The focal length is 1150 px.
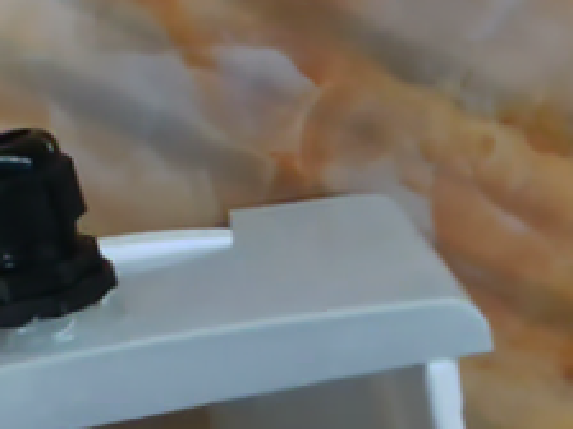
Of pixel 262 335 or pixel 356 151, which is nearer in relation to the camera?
pixel 262 335

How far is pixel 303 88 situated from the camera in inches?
11.37

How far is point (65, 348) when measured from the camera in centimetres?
21.1

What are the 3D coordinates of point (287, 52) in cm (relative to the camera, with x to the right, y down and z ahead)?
(0.0, -3.9, 28.6)

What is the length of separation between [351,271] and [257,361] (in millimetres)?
32

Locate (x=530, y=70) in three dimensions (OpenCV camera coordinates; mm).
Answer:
(57, -34, 292)

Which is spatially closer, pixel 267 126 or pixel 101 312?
pixel 101 312

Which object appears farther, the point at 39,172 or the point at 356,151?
the point at 356,151

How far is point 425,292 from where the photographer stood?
8.42 inches

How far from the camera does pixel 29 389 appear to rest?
0.208 meters

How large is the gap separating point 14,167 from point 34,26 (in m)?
0.080

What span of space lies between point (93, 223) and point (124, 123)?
27 millimetres

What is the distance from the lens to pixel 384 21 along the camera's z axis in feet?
0.938

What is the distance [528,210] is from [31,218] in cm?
14.1

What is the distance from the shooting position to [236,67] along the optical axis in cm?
28.6

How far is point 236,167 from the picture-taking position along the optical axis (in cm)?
29.3

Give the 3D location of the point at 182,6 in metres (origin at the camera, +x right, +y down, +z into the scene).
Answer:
(-0.025, -0.050, 0.281)

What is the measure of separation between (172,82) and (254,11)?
2.6cm

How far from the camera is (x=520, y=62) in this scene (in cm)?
29.1

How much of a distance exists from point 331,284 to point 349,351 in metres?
0.019

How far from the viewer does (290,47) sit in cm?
28.6
